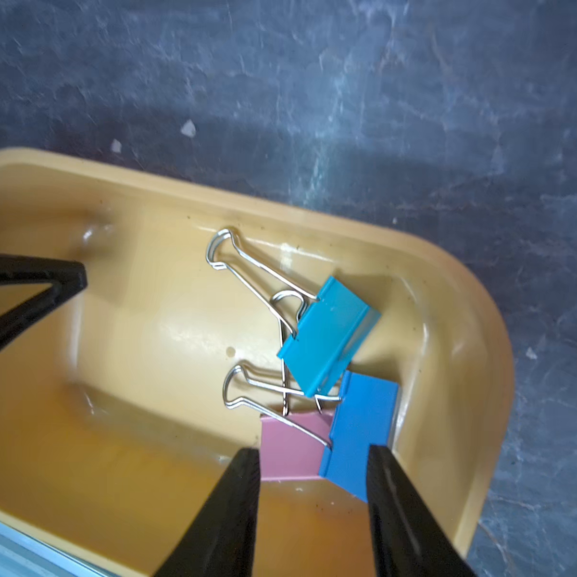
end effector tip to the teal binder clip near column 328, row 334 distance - 3.1 inches
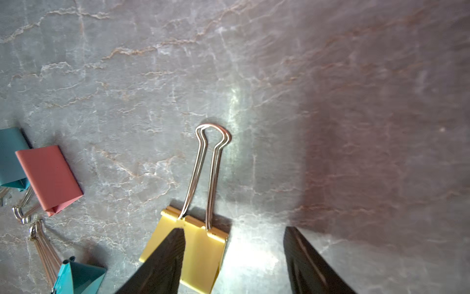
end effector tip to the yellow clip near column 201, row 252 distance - 1.2 inches
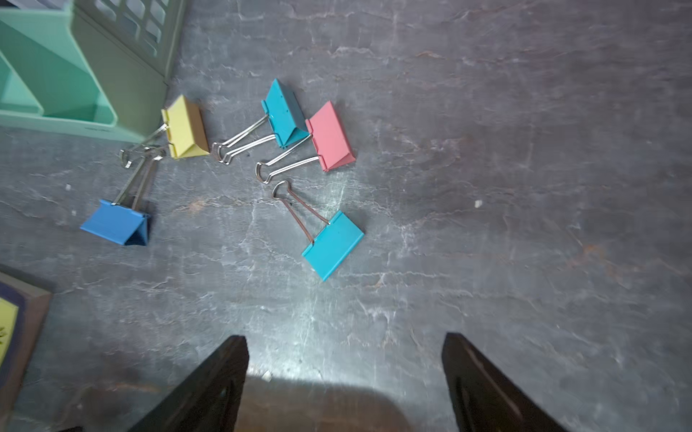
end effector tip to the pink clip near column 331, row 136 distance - 6.9 inches
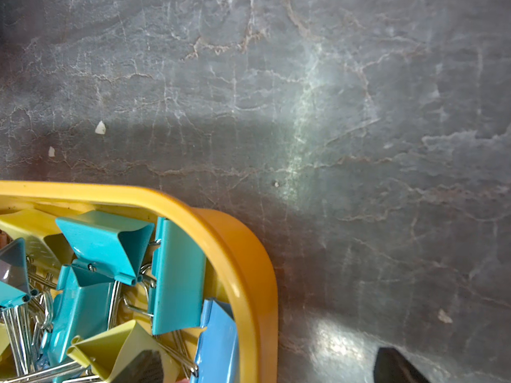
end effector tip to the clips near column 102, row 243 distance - 4.2 inches
